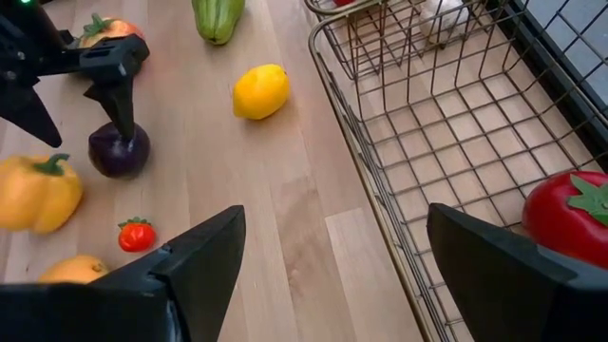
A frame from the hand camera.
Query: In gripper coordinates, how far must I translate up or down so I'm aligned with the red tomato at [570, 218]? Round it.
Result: down 5 cm
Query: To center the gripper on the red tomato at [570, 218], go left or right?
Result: right
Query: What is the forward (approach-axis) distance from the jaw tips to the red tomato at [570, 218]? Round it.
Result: 9 cm
